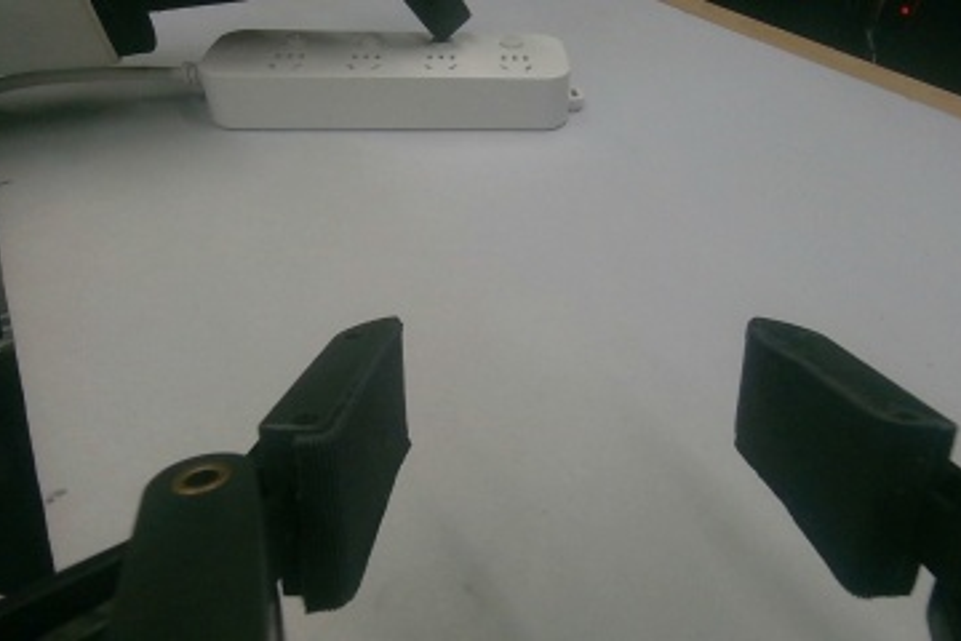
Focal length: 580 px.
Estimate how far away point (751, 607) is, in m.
0.153
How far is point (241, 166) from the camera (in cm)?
29.3
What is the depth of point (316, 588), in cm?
7.0
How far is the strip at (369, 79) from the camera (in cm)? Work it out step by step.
True size ≈ 19.8 cm
Edge pixels: (198, 78), (569, 81)
Size in the image = √((569 - 198)² + (81 - 78)²) = 371 px
Distance from the camera = focal length · true size / size in the image = 580 · 19.8 / 371 = 31.0 cm
